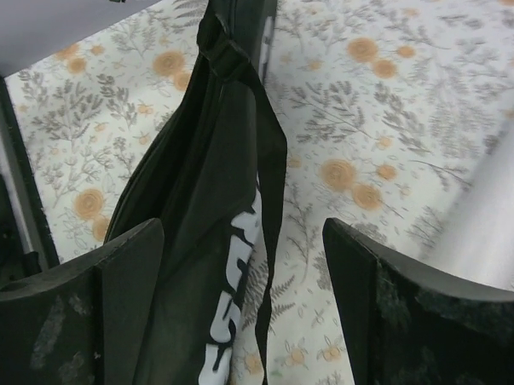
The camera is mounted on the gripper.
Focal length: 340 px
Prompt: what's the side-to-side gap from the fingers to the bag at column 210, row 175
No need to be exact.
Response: left 2 centimeters

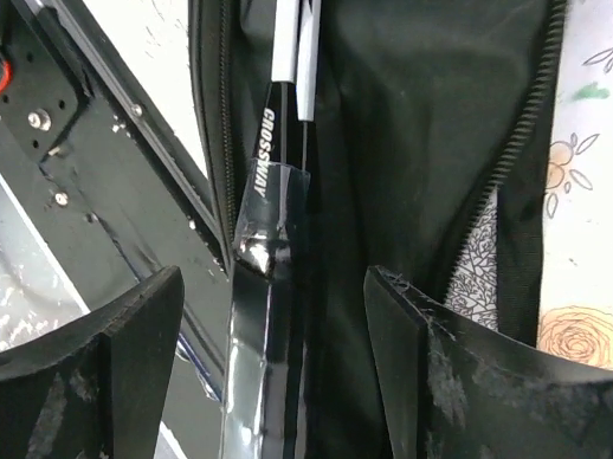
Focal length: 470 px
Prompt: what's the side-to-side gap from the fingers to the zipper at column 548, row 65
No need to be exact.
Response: right 11 centimeters

